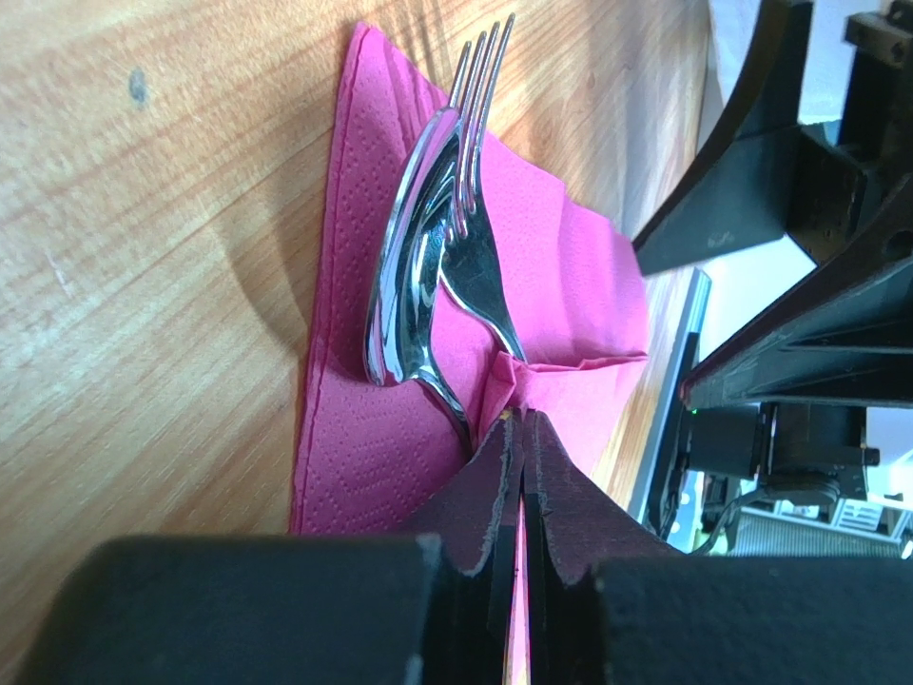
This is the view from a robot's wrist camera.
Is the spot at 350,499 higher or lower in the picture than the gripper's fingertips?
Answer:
lower
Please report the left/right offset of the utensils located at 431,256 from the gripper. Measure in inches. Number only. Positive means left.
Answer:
+0.6
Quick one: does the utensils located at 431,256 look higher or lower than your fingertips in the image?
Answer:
higher
